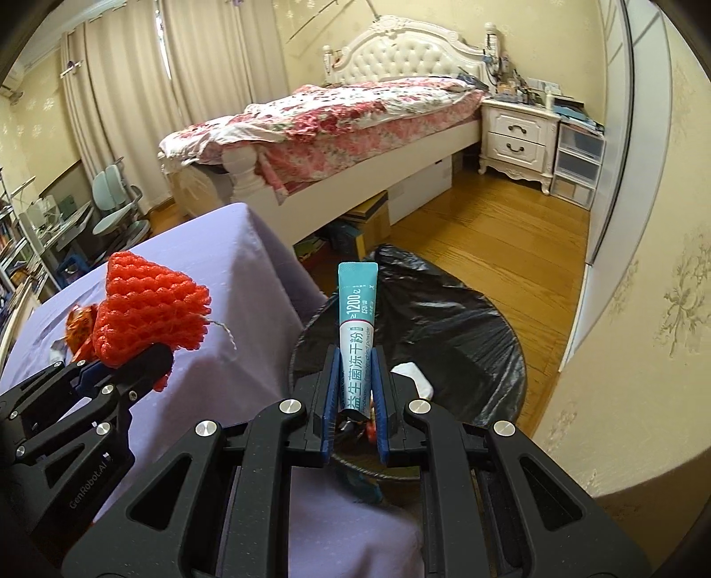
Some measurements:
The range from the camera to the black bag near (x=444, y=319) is 35.1cm.
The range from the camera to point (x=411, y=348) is 36.5cm.
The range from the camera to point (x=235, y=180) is 63.8cm.
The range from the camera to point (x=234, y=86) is 214.1cm.
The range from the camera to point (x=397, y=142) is 100.2cm.
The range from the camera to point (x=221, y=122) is 141.5cm.
